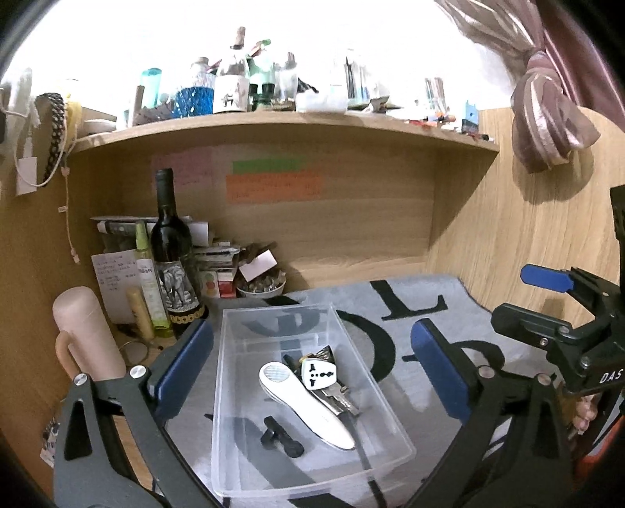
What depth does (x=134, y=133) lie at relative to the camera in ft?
0.730

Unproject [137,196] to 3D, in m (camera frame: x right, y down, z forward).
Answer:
(-0.398, -0.128, 0.428)

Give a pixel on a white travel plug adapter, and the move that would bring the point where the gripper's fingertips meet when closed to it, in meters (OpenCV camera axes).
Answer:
(318, 374), offset (0.007, 0.106, 0.122)

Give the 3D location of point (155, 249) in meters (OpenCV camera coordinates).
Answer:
(-0.236, -0.005, 0.304)

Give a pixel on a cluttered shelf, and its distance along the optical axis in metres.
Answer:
[274, 120], 0.264 metres

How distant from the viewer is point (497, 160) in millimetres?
360

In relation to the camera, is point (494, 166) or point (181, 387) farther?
point (494, 166)

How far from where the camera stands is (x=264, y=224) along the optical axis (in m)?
0.525

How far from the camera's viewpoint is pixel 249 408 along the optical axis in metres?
0.247

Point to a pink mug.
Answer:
(86, 336)

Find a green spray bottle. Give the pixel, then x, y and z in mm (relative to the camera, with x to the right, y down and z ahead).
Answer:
(149, 281), at (-277, 48, 335)

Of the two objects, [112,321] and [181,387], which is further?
[112,321]

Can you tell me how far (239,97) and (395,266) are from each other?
0.554 meters

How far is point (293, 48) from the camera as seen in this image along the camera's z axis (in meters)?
0.397

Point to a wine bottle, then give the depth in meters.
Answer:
(172, 265), 0.311 meters

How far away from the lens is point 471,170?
43.9 centimetres

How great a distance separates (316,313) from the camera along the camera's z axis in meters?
0.359

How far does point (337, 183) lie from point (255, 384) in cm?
43.8

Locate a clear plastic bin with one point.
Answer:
(234, 390)

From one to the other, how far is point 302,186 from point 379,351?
367 mm

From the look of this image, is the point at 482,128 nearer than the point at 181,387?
No

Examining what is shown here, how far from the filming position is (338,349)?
0.317 meters
